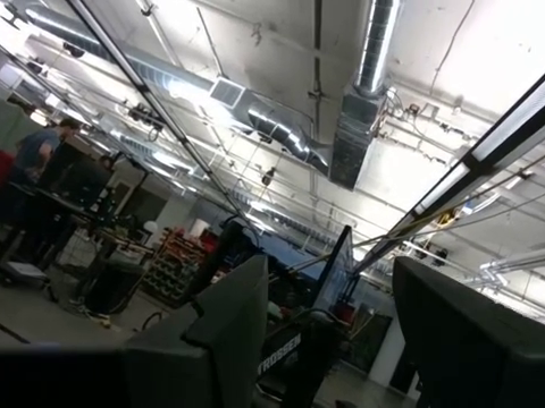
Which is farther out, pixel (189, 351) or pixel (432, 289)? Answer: pixel (432, 289)
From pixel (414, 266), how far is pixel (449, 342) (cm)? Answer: 2.5
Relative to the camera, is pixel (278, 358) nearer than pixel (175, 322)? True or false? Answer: False
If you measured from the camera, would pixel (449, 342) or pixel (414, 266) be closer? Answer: pixel (449, 342)
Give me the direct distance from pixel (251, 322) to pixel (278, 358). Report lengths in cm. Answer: 47.7
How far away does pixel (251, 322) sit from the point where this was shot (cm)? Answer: 8.2
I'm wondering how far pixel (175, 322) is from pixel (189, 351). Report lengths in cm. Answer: 1.3
